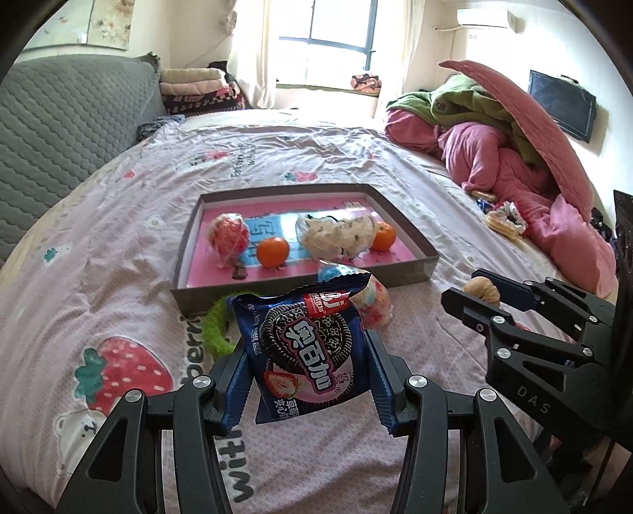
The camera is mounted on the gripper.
Query: How distant is the cookie packet at (304, 351) from pixel (273, 115)? Use meters. No need to be exact.
Result: 1.50 m.
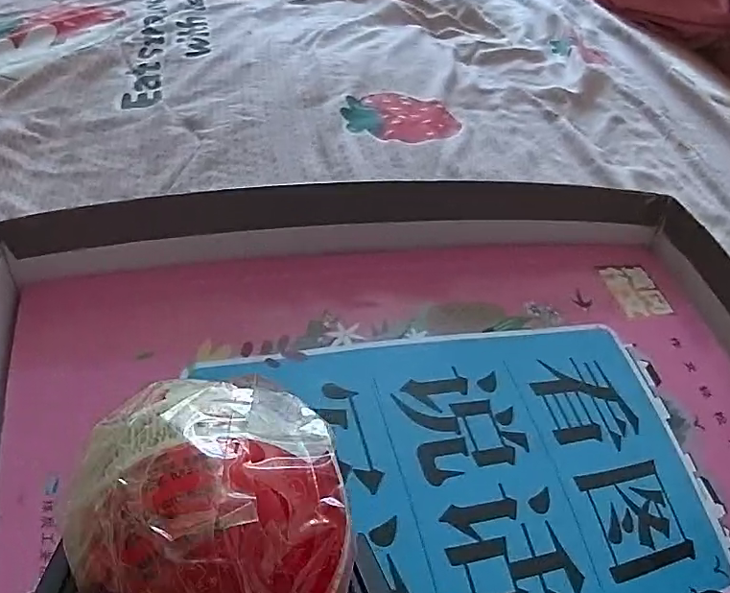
Query: How distant is pixel (321, 170) from the shallow box tray at (325, 215)? Use meters. No need to be exact.
Result: 0.07 m.
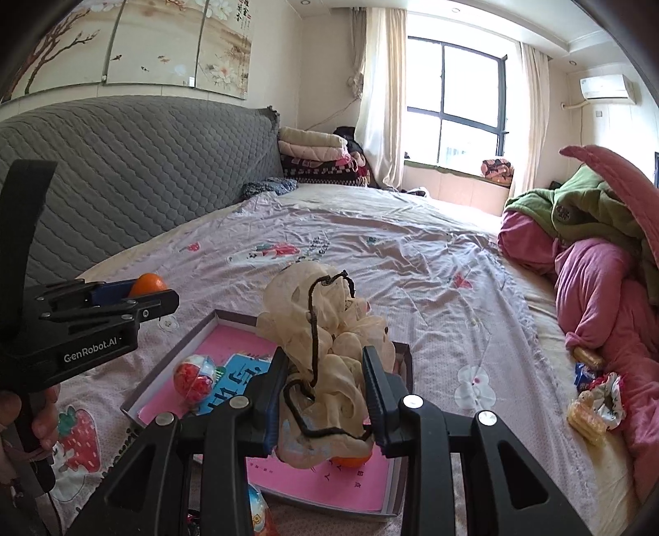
Query: How distant is the bundled cream cloth at (325, 330) from pixel (387, 94)? Use meters. No need to be exact.
Result: 2.76 m.
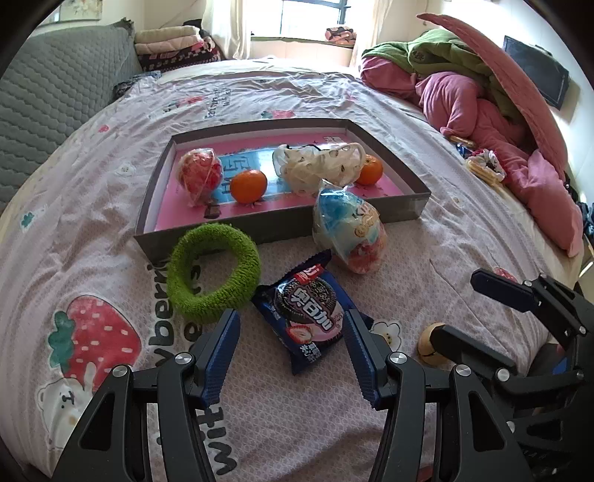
Query: How distant is pixel (254, 184) from the red wrapped ball at (199, 175)? Use meters. No need to be exact.
Result: 0.06 m.
